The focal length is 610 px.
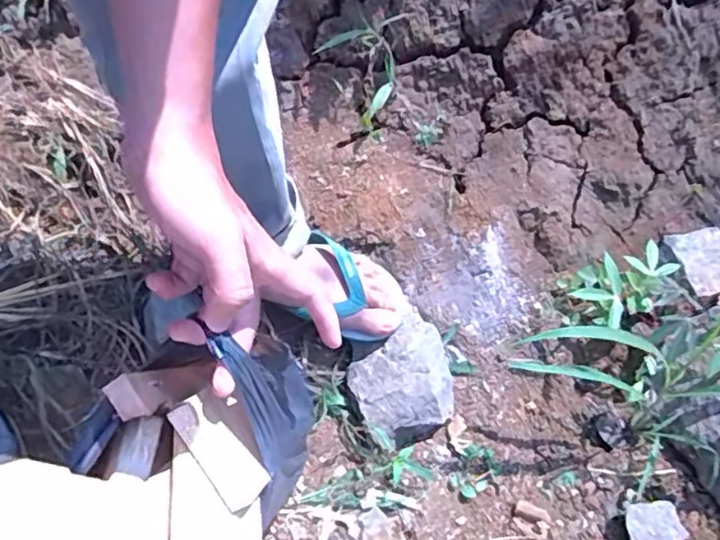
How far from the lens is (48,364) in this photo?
684 mm

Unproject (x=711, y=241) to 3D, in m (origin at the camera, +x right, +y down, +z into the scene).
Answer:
(0.478, -0.039, 0.786)

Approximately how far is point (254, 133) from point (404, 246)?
333 mm

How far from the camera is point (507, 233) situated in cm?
81.6

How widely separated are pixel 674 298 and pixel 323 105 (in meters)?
0.508

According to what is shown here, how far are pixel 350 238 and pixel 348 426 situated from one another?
234 millimetres

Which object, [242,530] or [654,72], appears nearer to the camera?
[242,530]

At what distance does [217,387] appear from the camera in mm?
401

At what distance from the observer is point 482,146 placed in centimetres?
83.9

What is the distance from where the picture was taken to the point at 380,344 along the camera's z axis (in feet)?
2.264

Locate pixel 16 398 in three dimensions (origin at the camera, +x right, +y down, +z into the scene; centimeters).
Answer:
(-34.5, 12.9, 65.2)

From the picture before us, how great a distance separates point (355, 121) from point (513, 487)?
0.502 m

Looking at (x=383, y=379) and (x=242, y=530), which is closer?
(x=242, y=530)

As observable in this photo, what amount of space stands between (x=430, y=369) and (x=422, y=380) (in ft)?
0.056

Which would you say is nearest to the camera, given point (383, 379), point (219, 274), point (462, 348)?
point (219, 274)

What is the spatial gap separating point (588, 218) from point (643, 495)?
37.4cm

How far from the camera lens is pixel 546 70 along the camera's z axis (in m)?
0.827

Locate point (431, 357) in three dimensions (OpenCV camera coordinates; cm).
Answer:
(8.2, 10.0, 68.6)

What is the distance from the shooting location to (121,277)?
73.9 cm

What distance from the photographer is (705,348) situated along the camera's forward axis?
65.6 cm

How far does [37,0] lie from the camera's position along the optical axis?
2.509 feet

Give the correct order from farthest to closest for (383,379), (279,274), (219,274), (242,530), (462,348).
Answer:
(462,348) → (383,379) → (242,530) → (279,274) → (219,274)

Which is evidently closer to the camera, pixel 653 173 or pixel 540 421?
pixel 540 421
